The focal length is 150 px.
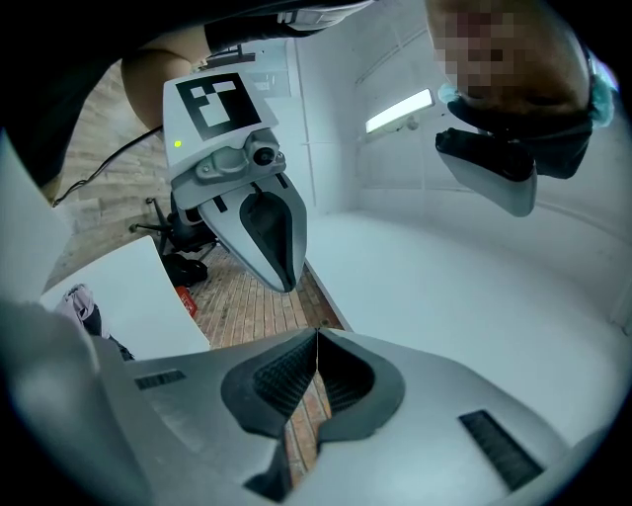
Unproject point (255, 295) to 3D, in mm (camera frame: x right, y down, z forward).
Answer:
(-449, 300, 1012)

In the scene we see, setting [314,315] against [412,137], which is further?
[412,137]

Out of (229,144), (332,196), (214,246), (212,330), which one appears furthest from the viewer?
(332,196)

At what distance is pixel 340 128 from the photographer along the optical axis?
263.1cm

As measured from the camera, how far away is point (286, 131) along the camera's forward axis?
242.6 centimetres

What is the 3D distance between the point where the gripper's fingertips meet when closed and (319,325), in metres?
0.68

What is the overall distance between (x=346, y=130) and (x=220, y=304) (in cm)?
374.5

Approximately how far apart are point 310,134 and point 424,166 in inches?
89.21

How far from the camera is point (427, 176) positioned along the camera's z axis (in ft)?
4.77

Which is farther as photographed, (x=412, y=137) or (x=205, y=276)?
(x=412, y=137)

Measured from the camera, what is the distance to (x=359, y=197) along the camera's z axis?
10.424ft

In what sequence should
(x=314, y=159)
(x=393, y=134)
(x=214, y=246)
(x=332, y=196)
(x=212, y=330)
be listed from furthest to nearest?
(x=332, y=196), (x=314, y=159), (x=214, y=246), (x=393, y=134), (x=212, y=330)

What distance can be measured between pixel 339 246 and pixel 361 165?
2.44 m

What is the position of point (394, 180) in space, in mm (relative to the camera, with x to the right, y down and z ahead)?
(1198, -1137, 2024)

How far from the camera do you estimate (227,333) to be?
0.69 meters

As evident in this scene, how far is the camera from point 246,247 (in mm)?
109

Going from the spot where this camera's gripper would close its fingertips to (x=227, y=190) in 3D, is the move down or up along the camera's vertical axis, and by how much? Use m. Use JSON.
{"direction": "up", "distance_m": 0.103}

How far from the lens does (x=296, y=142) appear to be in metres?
2.55

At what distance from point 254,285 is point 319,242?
724 mm

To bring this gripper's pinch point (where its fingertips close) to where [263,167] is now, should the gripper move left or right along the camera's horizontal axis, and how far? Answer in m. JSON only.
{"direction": "left", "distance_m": 0.039}

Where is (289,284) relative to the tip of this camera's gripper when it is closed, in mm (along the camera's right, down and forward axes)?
(-18, -25, 26)

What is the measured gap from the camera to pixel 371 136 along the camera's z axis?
2.22m

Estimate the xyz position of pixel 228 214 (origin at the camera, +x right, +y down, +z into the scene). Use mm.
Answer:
(-69, -30, 104)

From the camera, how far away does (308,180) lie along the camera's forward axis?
2.87 m

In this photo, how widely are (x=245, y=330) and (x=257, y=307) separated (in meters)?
0.18

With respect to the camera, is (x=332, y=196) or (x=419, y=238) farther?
(x=332, y=196)

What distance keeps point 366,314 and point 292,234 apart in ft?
1.76
